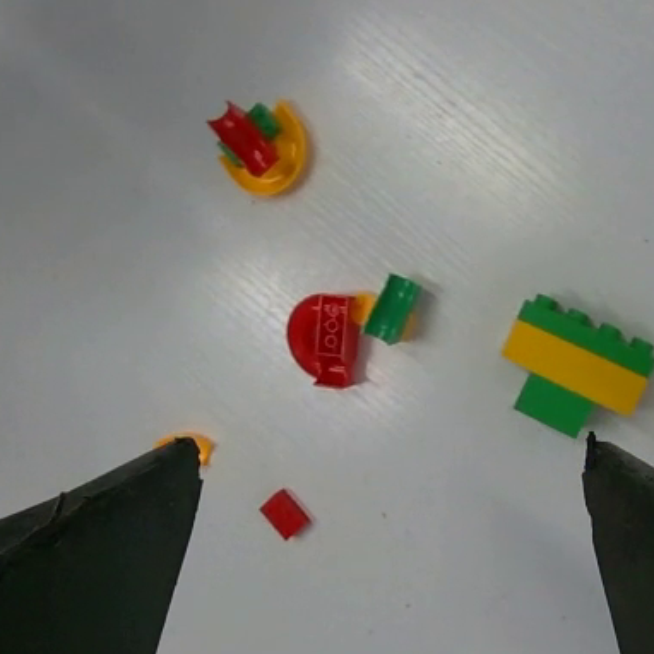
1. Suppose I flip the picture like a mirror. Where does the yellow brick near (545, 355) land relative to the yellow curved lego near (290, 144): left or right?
Left.
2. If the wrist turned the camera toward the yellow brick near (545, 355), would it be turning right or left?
Right.
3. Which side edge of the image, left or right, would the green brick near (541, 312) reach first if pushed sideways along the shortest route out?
Right.
